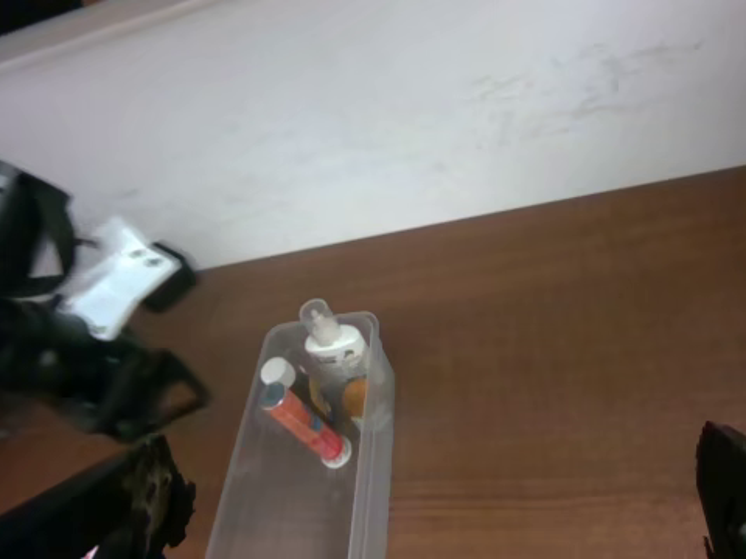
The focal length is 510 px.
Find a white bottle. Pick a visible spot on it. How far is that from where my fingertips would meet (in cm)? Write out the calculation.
Where the fingertips would meet: pixel (414, 462), depth ≈ 9.5 cm
White bottle: pixel (334, 342), depth ≈ 52.6 cm
Forward = object depth − fingertip depth = 52.6 − 9.5 = 43.1 cm
Right of the fingertips ≈ -8.3 cm
Down from the fingertips ≈ 3.2 cm
Distance = √(forward² + right² + down²) = √(43.1² + (-8.3)² + 3.2²) = 44.0 cm
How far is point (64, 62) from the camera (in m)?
0.583
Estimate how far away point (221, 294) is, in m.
0.786
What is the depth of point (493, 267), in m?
0.669
